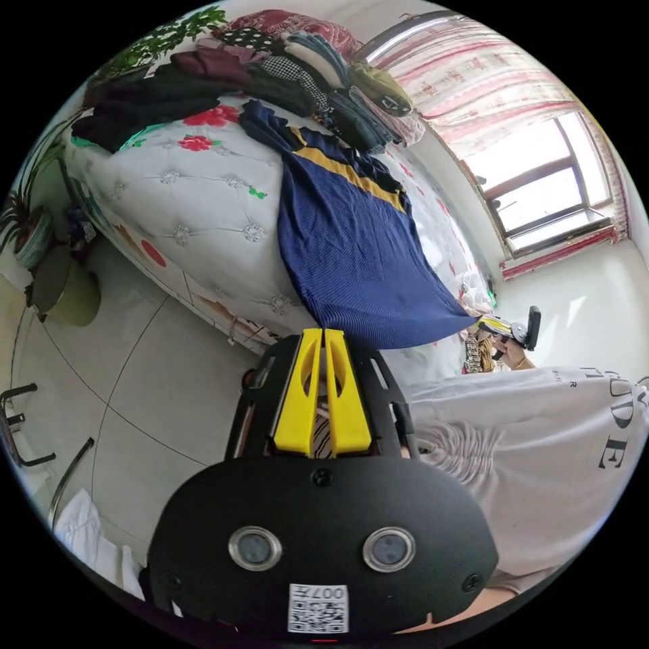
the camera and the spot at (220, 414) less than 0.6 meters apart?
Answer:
no
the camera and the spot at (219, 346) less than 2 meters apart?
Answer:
yes
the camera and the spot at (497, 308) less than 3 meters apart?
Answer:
yes
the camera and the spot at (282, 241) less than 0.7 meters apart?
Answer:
yes
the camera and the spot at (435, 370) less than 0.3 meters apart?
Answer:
no
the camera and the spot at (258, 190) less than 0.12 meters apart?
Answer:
no
